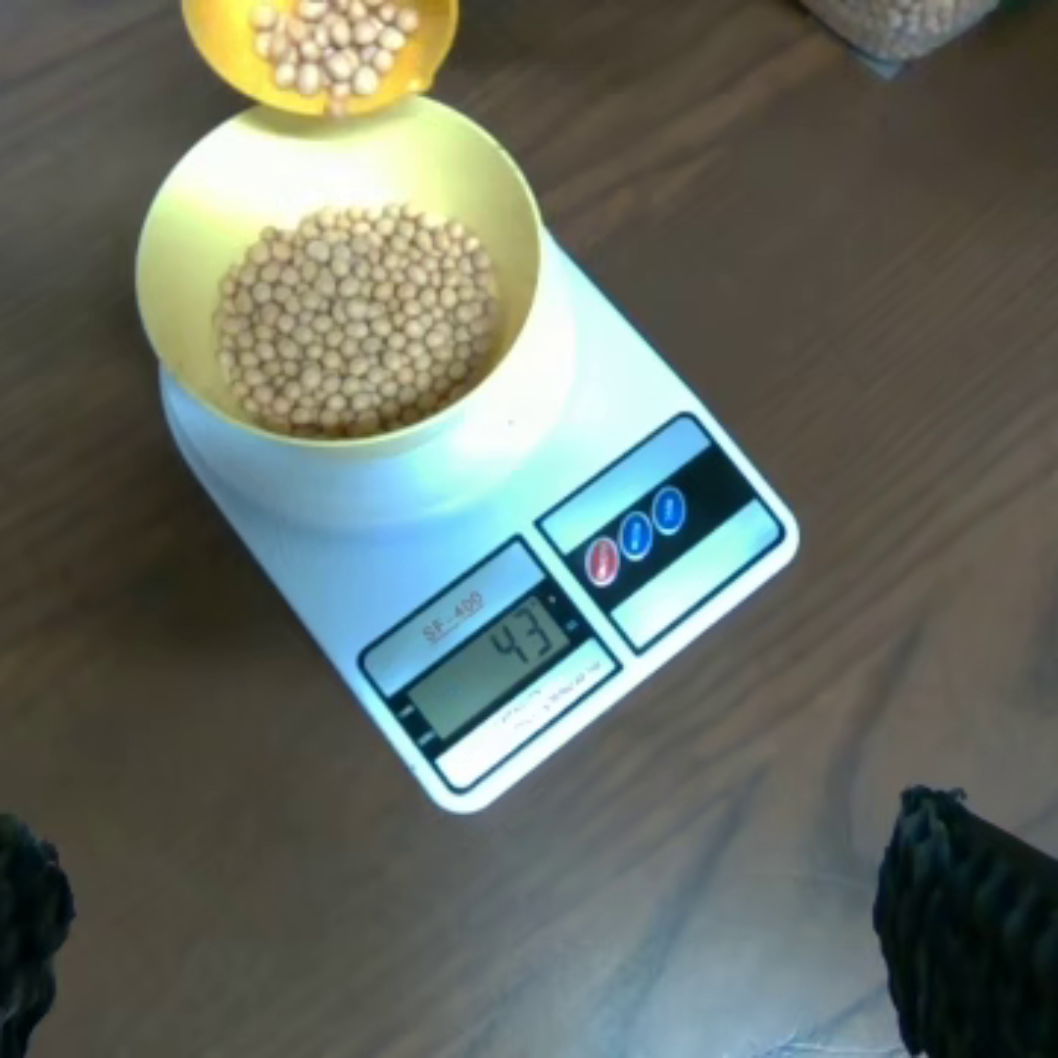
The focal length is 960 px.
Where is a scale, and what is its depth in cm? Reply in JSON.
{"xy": [656, 371], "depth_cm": 33.3}
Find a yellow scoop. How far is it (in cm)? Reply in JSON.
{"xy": [318, 45], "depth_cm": 23.9}
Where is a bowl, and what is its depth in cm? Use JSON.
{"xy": [512, 227], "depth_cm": 29.2}
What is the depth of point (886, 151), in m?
0.384
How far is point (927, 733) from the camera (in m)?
0.316
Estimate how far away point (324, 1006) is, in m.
0.295
